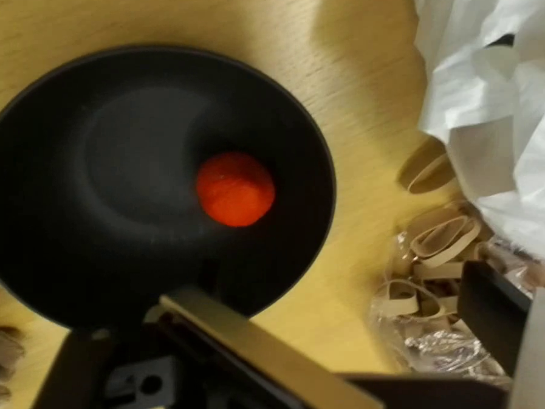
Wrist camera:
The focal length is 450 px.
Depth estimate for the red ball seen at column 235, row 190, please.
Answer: 23.9 centimetres.
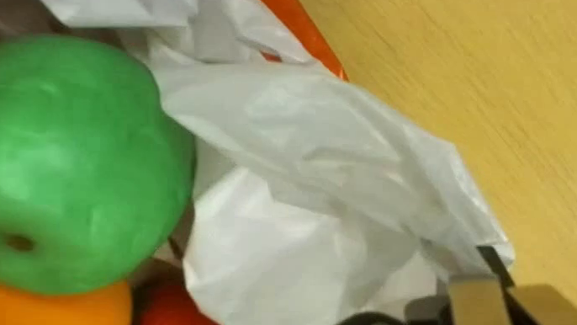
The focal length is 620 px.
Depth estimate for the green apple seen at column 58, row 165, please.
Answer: 18.3 centimetres.
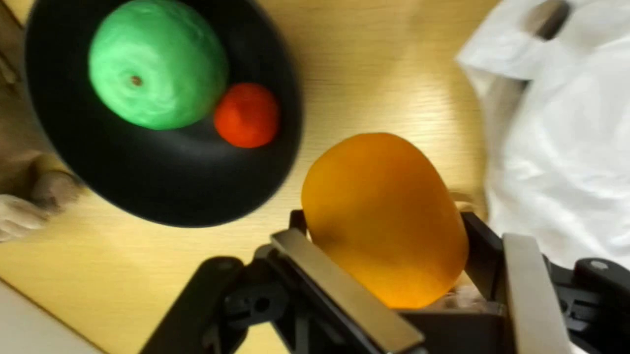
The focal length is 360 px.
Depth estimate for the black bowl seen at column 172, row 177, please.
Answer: 28.5 centimetres.
